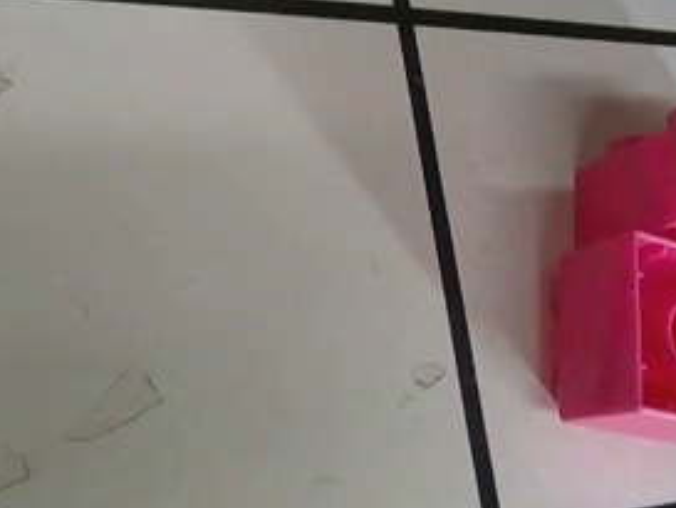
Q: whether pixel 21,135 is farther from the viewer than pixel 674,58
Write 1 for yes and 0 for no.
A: 0
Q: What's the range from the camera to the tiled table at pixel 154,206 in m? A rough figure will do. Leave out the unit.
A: 0.16
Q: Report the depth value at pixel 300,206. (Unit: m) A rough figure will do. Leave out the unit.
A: 0.17
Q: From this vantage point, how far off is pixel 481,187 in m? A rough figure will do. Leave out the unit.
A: 0.19
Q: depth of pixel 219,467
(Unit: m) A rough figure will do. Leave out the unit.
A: 0.15
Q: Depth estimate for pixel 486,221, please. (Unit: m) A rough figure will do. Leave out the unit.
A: 0.19
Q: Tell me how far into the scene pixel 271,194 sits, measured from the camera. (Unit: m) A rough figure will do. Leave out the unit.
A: 0.17
